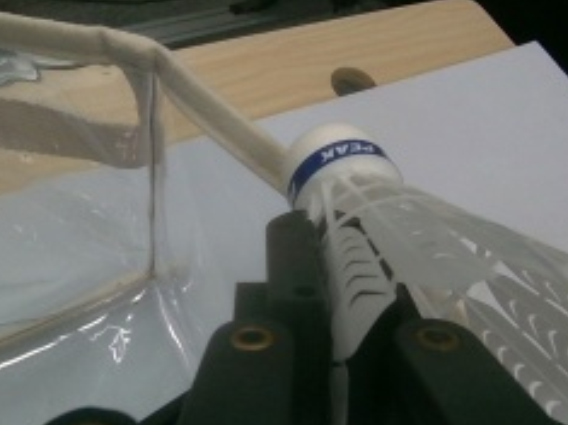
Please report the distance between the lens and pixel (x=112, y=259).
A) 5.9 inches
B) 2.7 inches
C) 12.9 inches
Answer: C
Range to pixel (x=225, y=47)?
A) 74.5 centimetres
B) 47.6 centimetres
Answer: B
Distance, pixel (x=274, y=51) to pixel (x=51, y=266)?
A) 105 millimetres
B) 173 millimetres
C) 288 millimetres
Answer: C
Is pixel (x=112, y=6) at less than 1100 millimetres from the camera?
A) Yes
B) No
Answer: B
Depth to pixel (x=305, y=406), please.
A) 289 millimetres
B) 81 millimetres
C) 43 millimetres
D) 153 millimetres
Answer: B
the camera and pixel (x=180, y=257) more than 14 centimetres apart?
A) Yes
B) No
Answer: A
